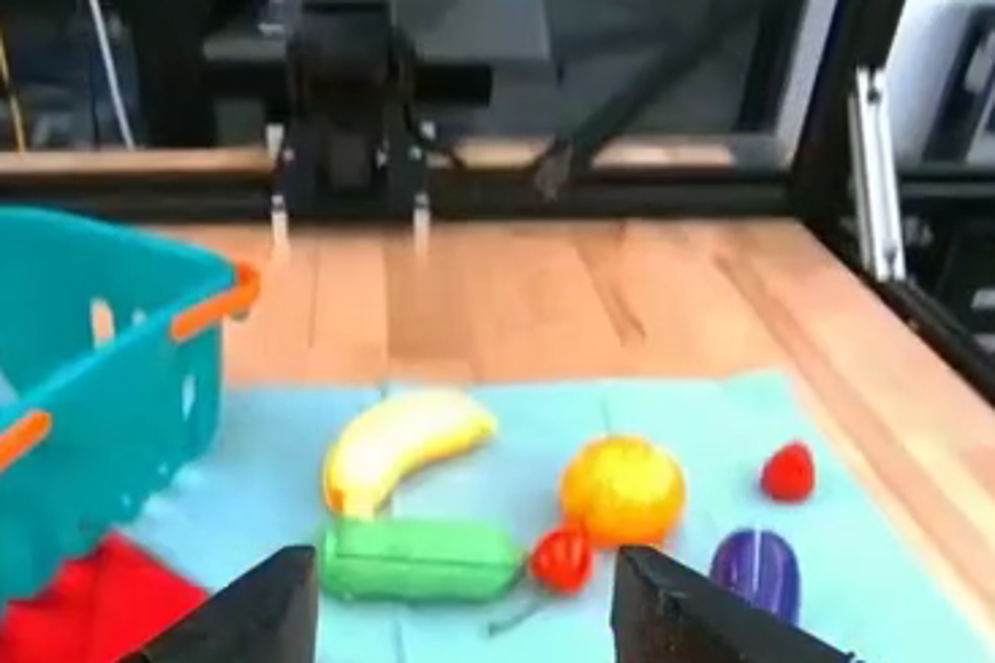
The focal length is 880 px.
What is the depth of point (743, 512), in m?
0.395
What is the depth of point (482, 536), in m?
0.347
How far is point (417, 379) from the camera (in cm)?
49.2
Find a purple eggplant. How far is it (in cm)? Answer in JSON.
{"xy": [751, 571], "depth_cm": 32.6}
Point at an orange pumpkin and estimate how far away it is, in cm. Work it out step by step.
Pixel: (626, 493)
Opposite edges: (561, 491), (683, 491)
Apparent span = 683 − 561 = 122 px
Actual span ≈ 5.1 cm
Depth = focal length × actual span ÷ apparent span = 880 × 5.1 ÷ 122 = 36.8 cm
